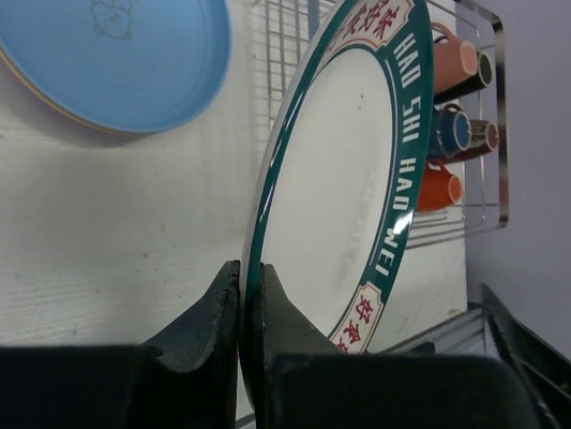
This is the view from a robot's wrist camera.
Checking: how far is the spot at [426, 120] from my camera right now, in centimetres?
25.7 centimetres

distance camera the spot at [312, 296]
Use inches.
8.8 inches

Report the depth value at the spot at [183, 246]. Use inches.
15.5 inches

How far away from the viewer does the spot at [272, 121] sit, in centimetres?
47.0 centimetres

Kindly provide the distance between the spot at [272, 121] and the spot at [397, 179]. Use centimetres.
23.5 centimetres

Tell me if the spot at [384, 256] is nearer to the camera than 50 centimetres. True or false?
true

